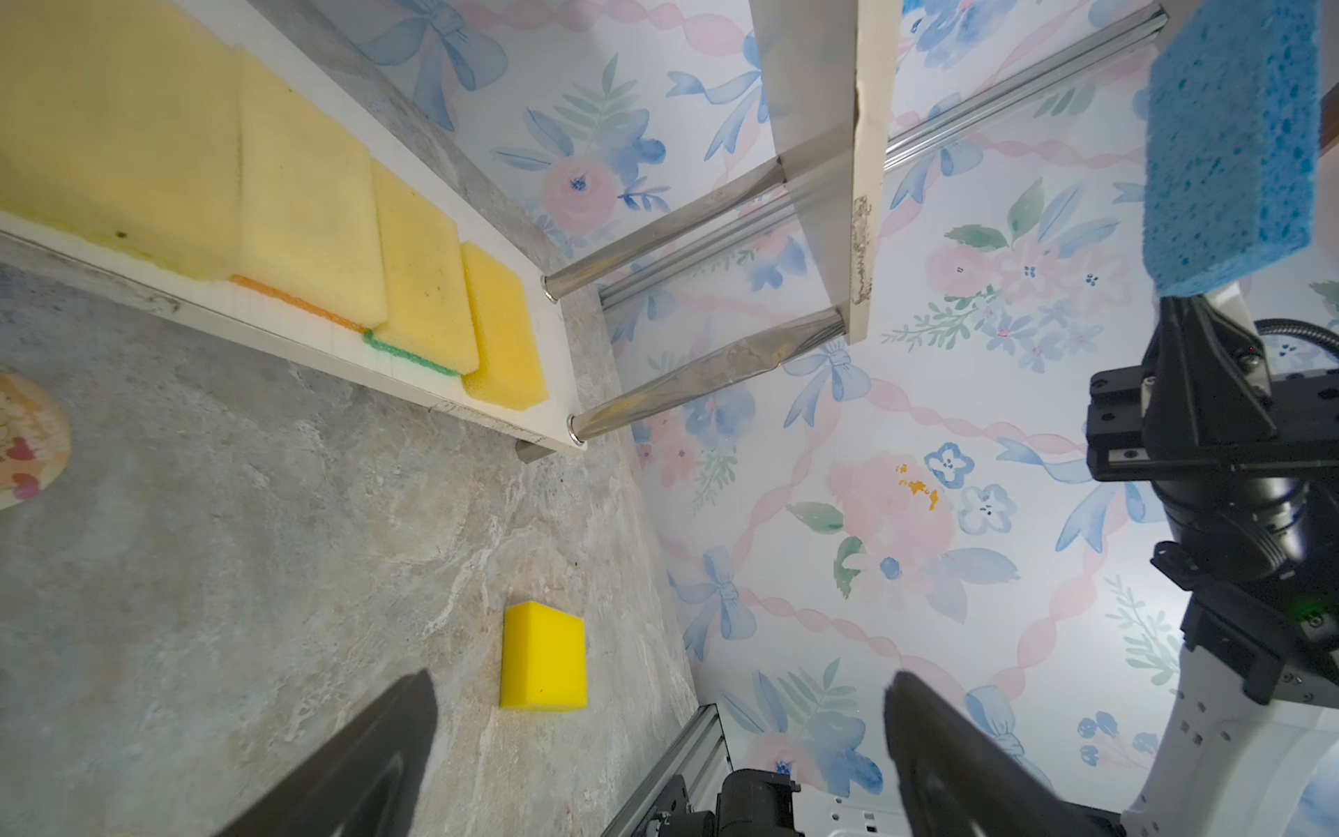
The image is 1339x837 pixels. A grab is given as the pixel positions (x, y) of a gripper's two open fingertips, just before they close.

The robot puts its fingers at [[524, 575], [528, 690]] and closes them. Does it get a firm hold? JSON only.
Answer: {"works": false, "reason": "finger_hits_object"}

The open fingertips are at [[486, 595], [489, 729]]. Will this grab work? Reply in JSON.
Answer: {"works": false, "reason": "misses"}

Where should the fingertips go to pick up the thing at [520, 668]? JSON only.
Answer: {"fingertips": [[522, 601], [527, 723]]}

